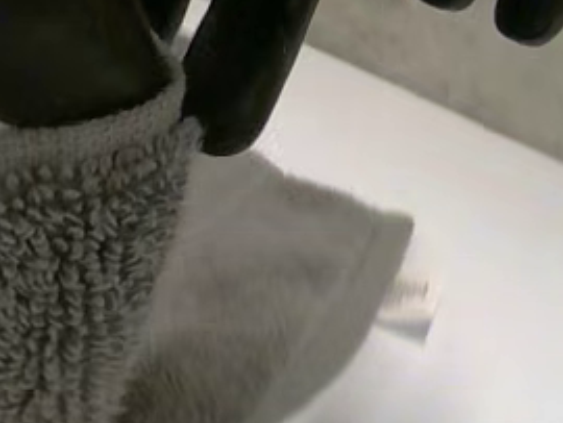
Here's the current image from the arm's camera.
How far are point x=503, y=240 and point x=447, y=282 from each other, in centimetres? 8.0 cm
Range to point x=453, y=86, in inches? 26.5 in
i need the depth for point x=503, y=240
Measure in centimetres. 50.7 cm
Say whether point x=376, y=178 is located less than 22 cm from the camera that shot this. no
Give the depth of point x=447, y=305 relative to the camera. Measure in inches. 16.7 in
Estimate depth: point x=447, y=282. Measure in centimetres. 44.4 cm
